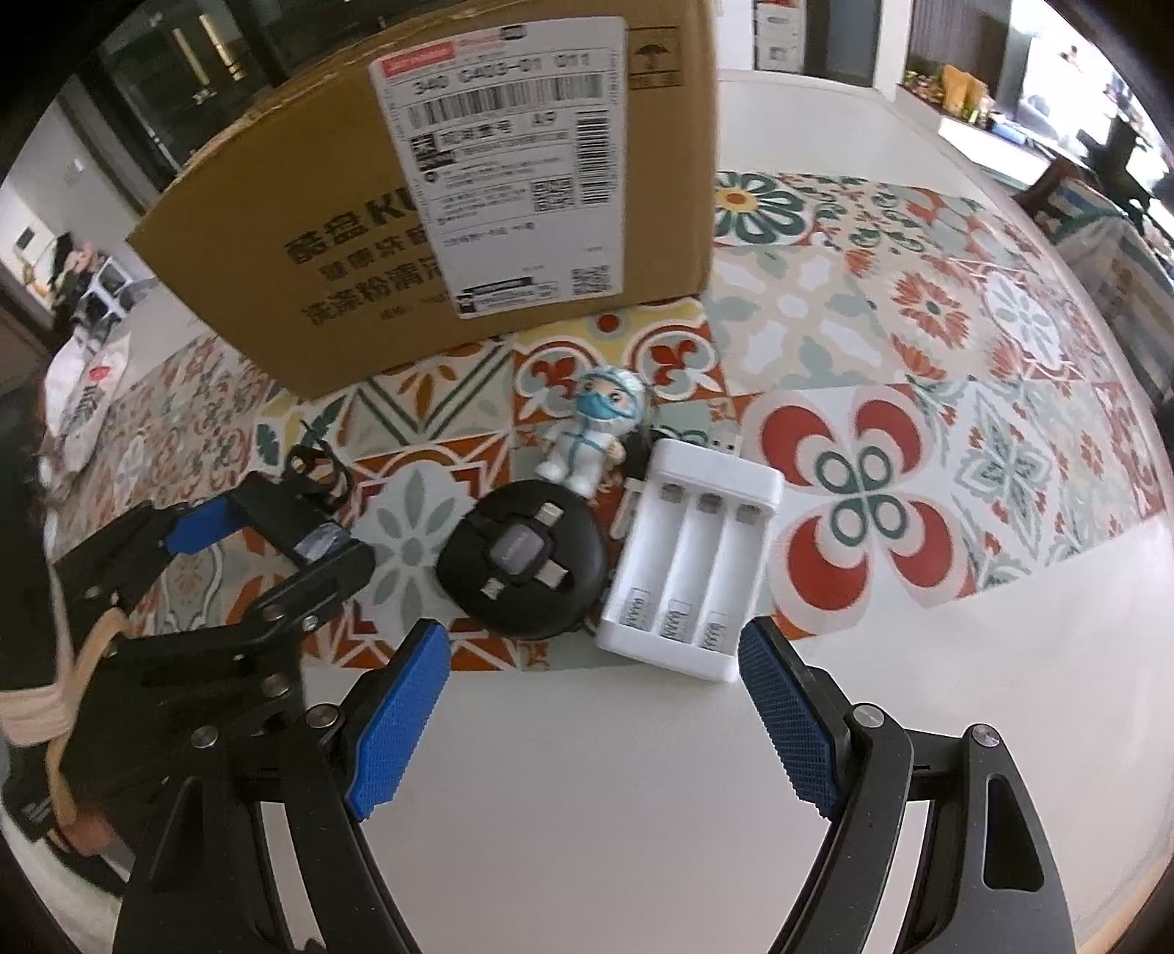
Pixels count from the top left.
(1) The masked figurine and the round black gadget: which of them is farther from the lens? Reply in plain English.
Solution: The masked figurine is the more distant one.
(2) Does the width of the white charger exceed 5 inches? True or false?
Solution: False
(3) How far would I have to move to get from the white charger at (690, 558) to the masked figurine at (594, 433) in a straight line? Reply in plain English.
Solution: Just about 2.2 inches.
